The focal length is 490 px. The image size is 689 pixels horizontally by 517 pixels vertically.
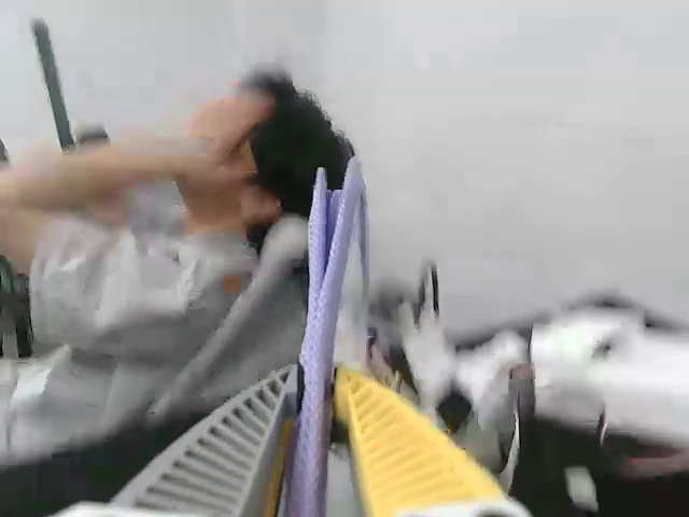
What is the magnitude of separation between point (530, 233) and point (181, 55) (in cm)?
116.9

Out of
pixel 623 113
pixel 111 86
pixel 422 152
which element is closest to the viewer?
pixel 623 113

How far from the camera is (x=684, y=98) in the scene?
0.668 m

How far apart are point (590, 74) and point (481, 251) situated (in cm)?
36.8

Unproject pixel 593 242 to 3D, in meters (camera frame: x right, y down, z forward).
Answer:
(0.435, -0.020, 0.822)

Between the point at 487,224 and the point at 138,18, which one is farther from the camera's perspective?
the point at 138,18

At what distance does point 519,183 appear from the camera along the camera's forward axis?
2.959 ft

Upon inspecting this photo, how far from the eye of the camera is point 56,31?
1356mm

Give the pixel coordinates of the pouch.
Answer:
(328, 279)

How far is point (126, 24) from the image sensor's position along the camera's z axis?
1.416 meters

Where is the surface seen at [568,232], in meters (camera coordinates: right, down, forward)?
(0.411, -0.039, 0.857)

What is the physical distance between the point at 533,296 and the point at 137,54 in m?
1.285

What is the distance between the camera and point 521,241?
926mm

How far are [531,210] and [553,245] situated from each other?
0.074m

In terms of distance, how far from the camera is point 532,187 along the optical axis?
2.909 feet

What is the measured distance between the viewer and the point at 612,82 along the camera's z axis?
75.1 cm

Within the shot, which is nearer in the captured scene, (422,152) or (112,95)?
(422,152)

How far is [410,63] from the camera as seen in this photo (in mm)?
1031
